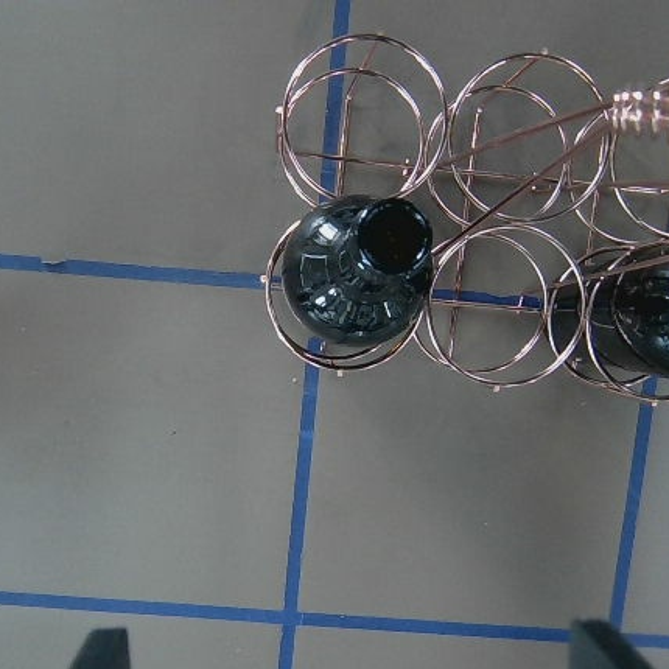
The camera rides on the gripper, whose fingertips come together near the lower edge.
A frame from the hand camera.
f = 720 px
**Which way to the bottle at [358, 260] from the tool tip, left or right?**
right

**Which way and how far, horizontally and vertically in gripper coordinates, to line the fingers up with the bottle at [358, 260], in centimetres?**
right by 1.0 and up by 8.9

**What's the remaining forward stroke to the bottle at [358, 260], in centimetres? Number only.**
9.3

